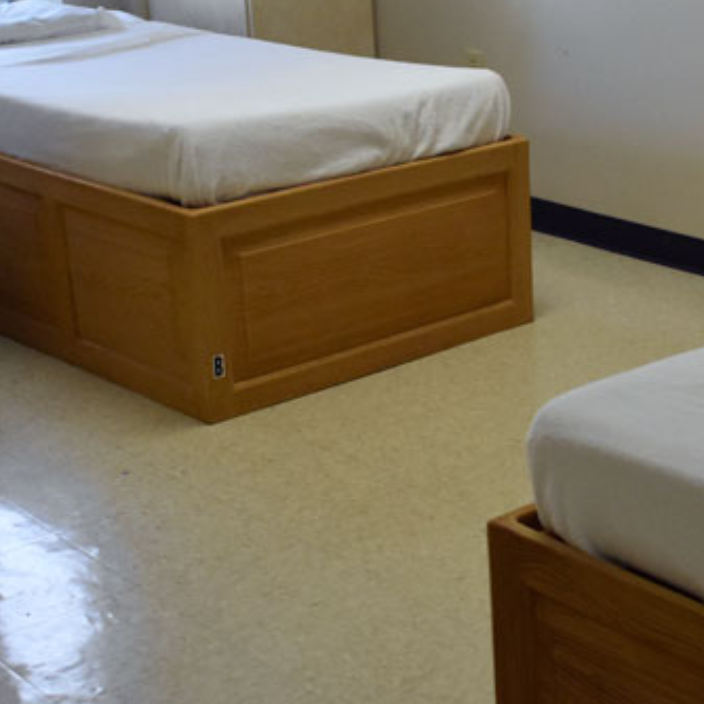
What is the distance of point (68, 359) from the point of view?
386 cm

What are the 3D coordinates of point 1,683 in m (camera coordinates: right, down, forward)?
(-0.53, 0.50, 2.47)

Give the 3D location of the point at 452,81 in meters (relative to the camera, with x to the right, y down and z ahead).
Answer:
(0.23, -0.62, 3.80)

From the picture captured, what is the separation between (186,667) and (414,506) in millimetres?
655

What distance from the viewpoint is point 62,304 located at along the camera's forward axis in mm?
3833

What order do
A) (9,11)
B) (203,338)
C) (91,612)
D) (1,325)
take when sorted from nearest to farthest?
(91,612), (203,338), (1,325), (9,11)

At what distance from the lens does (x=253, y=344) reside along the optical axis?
138 inches

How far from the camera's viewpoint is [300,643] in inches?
99.7

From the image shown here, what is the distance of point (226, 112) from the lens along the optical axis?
3.53m

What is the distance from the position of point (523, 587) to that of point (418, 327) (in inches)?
75.1

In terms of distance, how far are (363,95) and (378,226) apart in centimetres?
29

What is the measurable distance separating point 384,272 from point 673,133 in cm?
99

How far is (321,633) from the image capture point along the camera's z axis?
2.56m

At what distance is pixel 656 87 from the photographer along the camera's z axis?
4.24 m

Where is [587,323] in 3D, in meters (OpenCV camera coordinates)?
(0.55, -0.07, 3.93)

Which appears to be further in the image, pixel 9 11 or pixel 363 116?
pixel 9 11

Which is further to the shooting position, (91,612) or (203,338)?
(203,338)

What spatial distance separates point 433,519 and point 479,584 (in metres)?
0.26

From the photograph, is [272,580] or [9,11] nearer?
[272,580]

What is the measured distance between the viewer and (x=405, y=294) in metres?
3.72

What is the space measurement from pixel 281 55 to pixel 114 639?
2.12 metres

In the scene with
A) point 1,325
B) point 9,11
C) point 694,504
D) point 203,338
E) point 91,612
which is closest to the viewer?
point 694,504

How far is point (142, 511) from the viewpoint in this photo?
304cm
